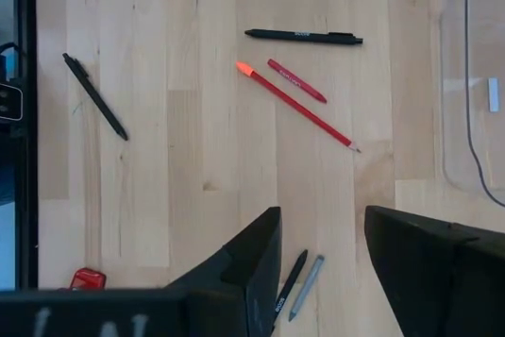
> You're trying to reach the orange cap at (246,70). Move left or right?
It's left for the orange cap at (246,70).
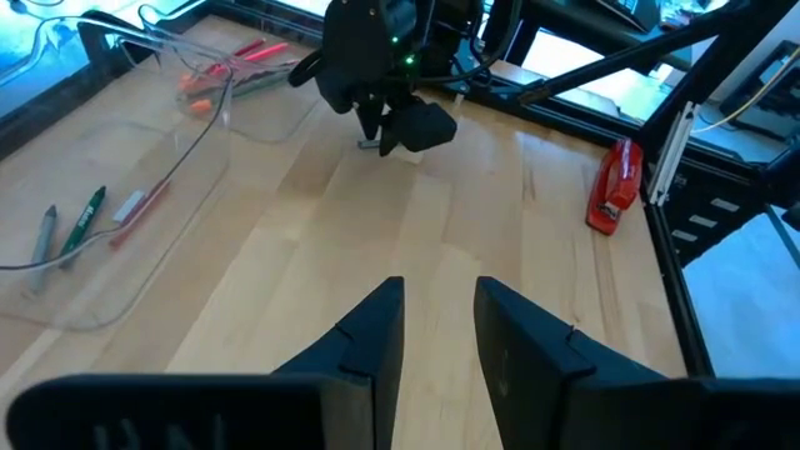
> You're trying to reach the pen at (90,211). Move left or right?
It's left for the pen at (90,211).
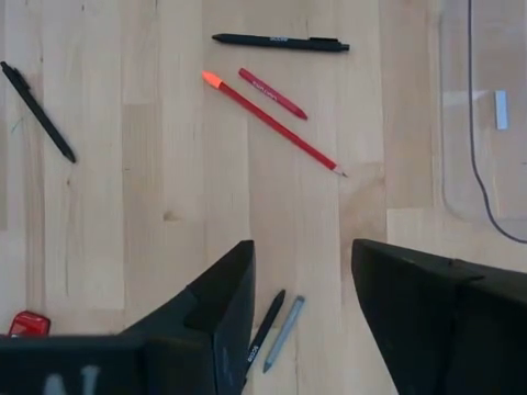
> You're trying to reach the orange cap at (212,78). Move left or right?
It's left for the orange cap at (212,78).
